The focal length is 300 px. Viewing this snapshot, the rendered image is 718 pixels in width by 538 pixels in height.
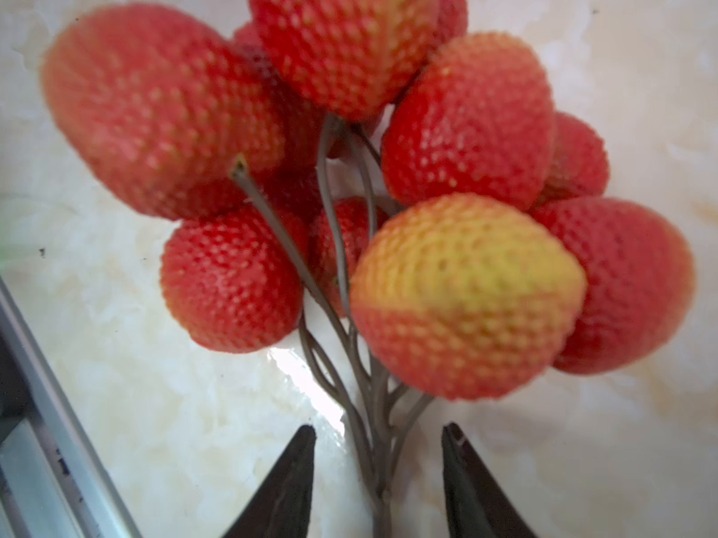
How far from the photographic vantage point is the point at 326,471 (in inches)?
4.51

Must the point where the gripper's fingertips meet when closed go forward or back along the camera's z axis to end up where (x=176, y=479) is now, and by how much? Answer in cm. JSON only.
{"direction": "forward", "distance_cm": 3.6}

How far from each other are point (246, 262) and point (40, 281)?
17.5 centimetres

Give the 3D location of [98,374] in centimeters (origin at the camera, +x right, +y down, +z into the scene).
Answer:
(-12.4, 4.7, 15.1)

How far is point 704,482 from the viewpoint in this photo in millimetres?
85

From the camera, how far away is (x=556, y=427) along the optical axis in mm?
97

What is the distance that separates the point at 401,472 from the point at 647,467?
0.255 ft

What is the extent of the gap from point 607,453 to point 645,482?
0.012m

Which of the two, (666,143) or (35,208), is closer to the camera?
(666,143)

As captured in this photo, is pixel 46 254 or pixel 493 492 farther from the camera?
pixel 46 254

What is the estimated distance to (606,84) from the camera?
0.113m

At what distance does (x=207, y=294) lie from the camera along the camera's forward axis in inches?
2.99

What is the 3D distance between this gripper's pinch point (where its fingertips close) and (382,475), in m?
0.012

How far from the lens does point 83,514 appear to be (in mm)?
139

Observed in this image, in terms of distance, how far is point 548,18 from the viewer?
12.5 cm

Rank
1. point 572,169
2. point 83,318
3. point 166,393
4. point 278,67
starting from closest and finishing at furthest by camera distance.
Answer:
point 278,67
point 572,169
point 166,393
point 83,318

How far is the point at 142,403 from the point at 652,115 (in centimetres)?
23.8

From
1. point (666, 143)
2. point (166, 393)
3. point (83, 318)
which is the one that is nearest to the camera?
point (666, 143)

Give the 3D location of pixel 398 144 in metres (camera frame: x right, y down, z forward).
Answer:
(0.009, -0.025, 0.064)

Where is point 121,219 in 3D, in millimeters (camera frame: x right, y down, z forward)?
(-125, -25, 167)

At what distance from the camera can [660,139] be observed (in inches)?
4.12

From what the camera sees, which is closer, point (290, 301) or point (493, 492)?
point (493, 492)

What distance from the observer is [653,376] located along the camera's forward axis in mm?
93

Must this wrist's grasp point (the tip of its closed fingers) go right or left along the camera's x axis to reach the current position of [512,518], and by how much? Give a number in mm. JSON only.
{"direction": "right", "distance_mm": 26}

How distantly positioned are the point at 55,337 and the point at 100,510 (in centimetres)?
8.2

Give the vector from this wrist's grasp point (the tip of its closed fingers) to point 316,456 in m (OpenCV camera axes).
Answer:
(-0.020, 0.017, 0.022)

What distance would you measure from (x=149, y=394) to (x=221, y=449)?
0.044 metres
